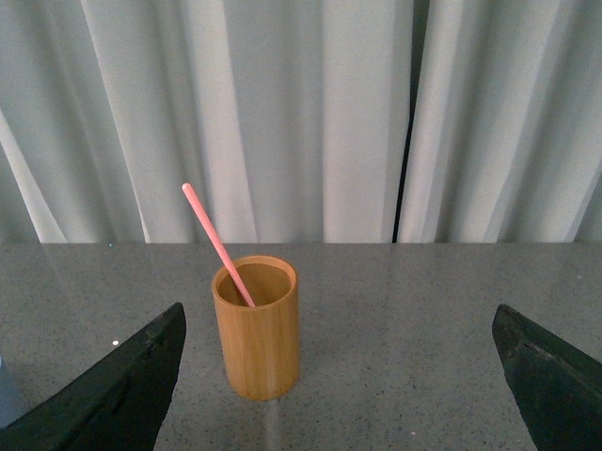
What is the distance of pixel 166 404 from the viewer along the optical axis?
9.0 centimetres

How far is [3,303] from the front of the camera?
20.50 inches

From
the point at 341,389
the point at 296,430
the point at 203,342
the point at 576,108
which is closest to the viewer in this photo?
the point at 296,430

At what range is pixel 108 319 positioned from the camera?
19.26 inches

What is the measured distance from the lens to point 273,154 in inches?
22.69

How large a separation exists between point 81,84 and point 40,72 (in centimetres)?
5.5

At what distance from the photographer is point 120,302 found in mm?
520

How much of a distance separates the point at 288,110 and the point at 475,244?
38.5 centimetres

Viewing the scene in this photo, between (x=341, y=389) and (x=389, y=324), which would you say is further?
(x=389, y=324)

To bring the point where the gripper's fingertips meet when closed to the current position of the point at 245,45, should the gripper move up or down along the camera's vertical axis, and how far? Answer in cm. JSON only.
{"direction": "up", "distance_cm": 26.4}

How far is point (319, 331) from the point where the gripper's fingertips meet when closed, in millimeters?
383

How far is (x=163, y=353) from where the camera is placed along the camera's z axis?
0.086 metres

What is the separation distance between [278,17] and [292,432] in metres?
0.492

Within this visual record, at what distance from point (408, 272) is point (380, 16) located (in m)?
0.357

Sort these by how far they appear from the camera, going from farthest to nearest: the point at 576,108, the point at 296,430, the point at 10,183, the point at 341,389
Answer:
1. the point at 10,183
2. the point at 576,108
3. the point at 341,389
4. the point at 296,430

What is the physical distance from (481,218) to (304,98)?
0.355 meters

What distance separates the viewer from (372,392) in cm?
39.0

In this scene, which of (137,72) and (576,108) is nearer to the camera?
(137,72)

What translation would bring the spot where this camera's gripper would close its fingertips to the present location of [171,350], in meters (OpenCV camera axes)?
(-0.039, 0.007, -0.010)

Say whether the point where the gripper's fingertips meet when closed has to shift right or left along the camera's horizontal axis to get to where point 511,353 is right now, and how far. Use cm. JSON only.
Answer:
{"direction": "right", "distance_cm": 4.3}

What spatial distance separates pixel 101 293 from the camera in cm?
53.6

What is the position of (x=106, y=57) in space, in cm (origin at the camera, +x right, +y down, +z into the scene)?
(-25.7, -22.8, 48.9)

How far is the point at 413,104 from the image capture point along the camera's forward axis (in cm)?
56.9

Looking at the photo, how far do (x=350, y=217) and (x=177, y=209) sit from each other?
0.953 ft

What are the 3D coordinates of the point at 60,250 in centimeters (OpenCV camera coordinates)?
(-40.9, 3.4, 63.1)

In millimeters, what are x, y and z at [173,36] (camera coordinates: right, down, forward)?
(-178, -272, 518)
